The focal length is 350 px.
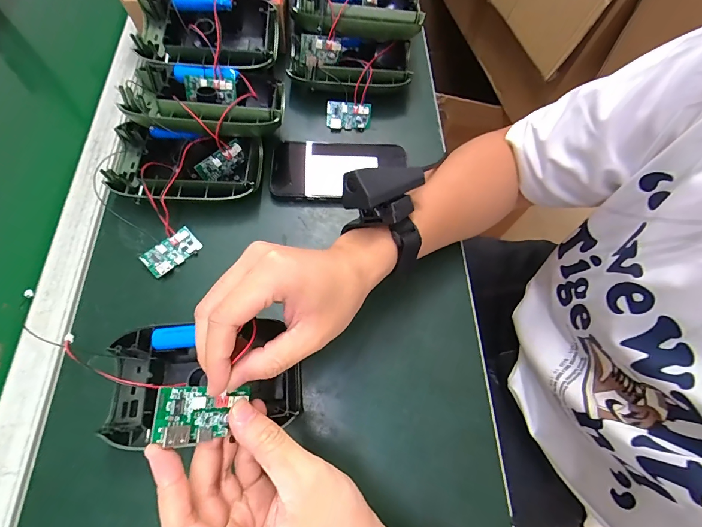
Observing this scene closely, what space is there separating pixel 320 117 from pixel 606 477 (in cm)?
48.9

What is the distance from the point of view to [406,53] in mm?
475

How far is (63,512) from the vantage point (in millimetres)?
275

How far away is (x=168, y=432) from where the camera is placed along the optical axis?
192 millimetres

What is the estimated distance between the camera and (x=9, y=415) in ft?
1.002

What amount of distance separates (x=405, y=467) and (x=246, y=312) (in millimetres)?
216

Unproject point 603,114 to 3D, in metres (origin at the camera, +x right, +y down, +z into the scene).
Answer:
(0.201, -0.118, 0.278)

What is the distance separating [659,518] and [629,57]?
562 mm

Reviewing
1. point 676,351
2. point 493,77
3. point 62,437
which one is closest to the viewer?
point 676,351

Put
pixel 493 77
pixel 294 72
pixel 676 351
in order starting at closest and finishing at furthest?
pixel 676 351 < pixel 294 72 < pixel 493 77

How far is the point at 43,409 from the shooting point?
0.307 metres

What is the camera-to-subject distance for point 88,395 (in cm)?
31.6

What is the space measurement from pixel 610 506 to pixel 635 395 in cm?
11.4

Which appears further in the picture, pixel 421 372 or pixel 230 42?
pixel 230 42

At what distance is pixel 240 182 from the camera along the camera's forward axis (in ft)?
1.211

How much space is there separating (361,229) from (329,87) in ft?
0.822

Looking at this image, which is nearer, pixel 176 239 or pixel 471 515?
pixel 471 515

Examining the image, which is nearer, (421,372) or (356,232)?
(356,232)

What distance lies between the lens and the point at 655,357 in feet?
0.781

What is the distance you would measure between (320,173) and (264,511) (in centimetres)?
52.6

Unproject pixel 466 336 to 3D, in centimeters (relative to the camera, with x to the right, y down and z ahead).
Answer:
(11.7, 7.4, 35.5)

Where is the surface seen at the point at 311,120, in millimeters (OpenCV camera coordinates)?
(-52, -188, 457)

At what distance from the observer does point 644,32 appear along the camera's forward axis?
0.466 m
